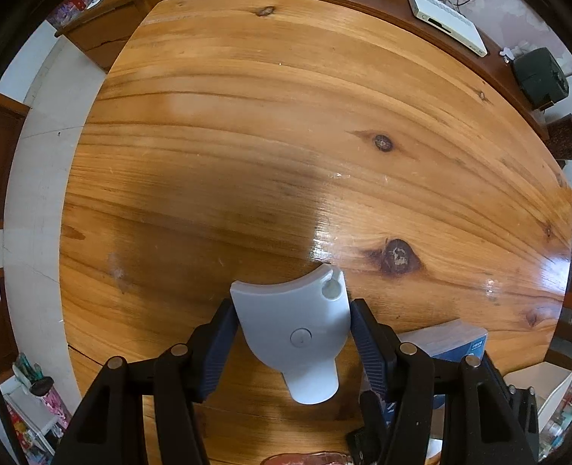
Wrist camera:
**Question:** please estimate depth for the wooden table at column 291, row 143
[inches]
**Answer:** 4.4 in

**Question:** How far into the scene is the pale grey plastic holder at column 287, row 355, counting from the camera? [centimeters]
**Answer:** 10.2 cm

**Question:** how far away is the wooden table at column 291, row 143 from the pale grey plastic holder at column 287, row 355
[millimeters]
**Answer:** 106 mm

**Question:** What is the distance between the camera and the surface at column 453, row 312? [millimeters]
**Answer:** 122 mm

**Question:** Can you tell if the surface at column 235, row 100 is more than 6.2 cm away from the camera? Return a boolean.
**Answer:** true

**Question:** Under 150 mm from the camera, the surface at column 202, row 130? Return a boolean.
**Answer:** true

